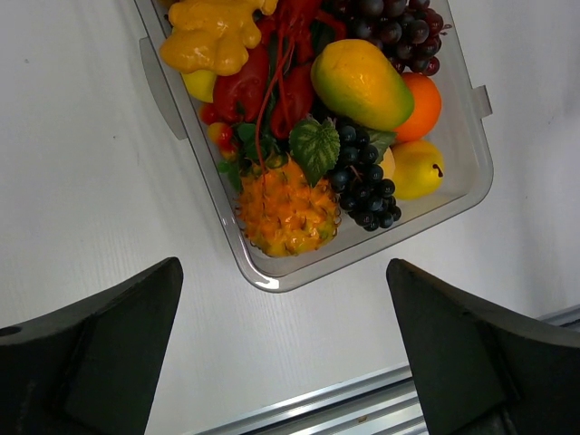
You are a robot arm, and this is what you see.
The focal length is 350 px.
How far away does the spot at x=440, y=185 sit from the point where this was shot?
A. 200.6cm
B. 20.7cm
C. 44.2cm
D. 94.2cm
C
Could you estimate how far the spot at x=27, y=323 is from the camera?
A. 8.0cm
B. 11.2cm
A
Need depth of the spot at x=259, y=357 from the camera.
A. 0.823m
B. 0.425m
B
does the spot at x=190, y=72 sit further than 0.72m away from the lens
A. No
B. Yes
A
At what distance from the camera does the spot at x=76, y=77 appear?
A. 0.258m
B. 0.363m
B
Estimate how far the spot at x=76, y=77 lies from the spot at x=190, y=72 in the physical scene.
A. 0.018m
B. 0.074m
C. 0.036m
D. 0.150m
D
